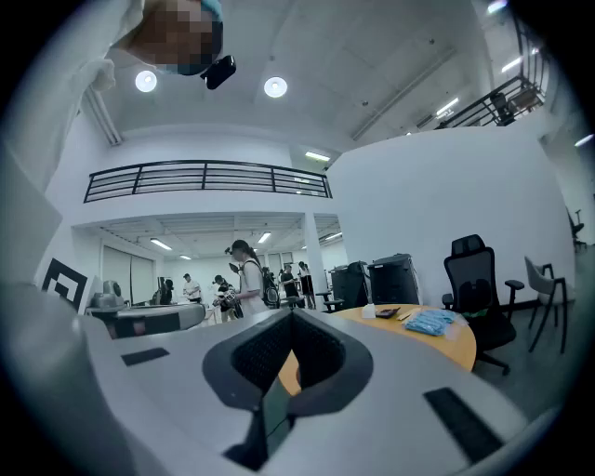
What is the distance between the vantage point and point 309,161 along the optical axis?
211.88 inches

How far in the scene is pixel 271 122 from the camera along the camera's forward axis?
356.8 cm

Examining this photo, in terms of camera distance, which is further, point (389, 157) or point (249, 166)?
point (249, 166)

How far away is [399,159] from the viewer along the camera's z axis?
1.923m

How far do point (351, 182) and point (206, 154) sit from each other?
3.346 metres

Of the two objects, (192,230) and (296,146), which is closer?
(192,230)

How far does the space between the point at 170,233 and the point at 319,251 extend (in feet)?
12.265

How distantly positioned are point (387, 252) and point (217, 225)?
11.767ft

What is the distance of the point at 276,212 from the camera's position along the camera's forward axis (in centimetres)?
273.9

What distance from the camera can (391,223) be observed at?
2179 millimetres

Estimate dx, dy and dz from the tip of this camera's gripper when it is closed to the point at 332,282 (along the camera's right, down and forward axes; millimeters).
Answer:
(648, 764, 2376)

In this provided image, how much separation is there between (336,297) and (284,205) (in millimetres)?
2029

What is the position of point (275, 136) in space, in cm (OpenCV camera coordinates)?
(-63.1, -293.3, 351.0)

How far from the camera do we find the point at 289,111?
3.447 metres

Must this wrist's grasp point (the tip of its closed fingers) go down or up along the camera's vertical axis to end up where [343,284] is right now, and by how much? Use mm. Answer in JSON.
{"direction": "down", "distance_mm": 720}

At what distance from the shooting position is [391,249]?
2.192 m

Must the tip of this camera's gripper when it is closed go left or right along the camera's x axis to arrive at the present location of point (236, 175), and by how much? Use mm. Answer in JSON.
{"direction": "left", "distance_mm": 1307}

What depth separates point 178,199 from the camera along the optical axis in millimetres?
1992

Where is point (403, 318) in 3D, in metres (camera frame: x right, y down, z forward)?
(0.605, 0.463, 0.629)

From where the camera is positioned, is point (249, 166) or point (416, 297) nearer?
point (416, 297)

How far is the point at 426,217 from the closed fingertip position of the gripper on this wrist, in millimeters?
2522

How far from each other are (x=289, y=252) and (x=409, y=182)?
15.565ft

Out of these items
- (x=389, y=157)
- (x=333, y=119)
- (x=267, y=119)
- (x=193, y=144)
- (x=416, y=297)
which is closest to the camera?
(x=416, y=297)

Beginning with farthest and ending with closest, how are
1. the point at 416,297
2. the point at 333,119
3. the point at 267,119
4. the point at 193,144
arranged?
the point at 333,119, the point at 267,119, the point at 193,144, the point at 416,297

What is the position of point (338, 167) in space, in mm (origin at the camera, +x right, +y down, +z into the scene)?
(1021, -1734, 3191)

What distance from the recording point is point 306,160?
209.24 inches

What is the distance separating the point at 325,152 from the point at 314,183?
2.294 m
